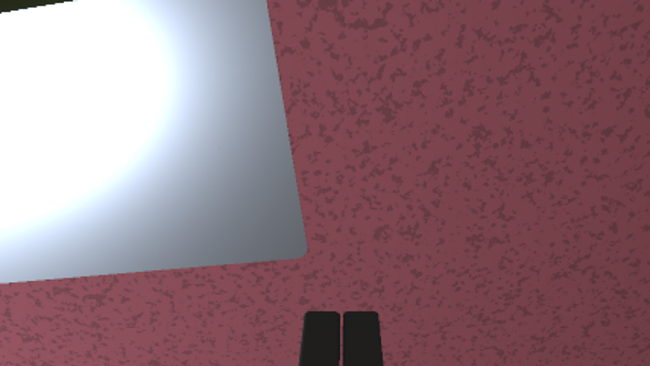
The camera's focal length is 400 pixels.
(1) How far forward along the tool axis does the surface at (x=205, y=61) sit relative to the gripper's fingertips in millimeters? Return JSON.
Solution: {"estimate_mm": 190}
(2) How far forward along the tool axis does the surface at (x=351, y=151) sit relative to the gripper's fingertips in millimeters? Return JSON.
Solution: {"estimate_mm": 193}
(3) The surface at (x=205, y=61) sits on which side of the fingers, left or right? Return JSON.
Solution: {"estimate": "left"}
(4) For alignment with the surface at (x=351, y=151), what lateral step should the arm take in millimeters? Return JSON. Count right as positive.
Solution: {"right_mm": 6}
